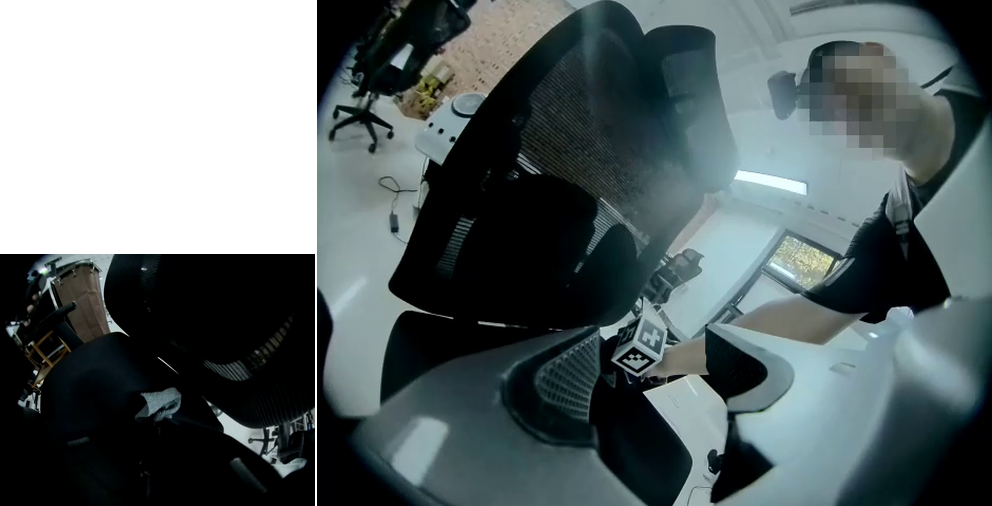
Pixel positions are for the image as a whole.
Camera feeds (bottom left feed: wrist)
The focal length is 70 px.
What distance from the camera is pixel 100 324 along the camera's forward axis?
0.478 metres

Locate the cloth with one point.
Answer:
[158,401]

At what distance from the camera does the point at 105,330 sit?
0.593 meters
